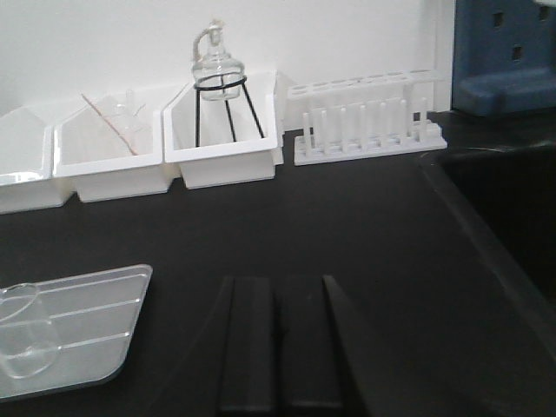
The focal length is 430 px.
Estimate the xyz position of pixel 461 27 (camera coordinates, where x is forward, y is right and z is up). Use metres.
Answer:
(0.692, 0.295, 0.266)

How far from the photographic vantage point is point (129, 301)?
1.325 ft

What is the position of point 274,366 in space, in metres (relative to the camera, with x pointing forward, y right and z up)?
(0.080, 0.000, -0.032)

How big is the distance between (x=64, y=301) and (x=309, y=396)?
0.410 meters

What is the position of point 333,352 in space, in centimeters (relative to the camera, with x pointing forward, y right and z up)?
(8.5, 1.1, -3.1)

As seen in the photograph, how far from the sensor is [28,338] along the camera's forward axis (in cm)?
37.9

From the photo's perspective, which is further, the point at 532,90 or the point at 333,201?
the point at 532,90

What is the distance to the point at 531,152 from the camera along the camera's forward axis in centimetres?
57.4

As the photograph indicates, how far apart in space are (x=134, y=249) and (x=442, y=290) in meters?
0.333

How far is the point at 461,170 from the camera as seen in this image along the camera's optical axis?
589mm

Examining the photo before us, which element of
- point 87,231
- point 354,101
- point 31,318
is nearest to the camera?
point 31,318

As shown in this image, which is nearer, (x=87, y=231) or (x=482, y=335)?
(x=482, y=335)

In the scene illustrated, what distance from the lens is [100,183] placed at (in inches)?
24.36

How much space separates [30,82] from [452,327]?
0.785 metres

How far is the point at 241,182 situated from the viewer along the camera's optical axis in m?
0.618

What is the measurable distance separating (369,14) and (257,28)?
18.6 cm

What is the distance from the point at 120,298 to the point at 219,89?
33.1 centimetres

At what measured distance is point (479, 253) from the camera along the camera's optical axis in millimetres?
400

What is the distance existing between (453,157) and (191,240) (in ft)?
1.208

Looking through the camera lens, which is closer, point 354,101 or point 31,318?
point 31,318

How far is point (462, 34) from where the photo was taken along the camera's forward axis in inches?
27.34

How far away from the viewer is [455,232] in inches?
17.14

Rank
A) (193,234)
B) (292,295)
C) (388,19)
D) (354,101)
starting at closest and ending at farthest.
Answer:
1. (292,295)
2. (193,234)
3. (354,101)
4. (388,19)
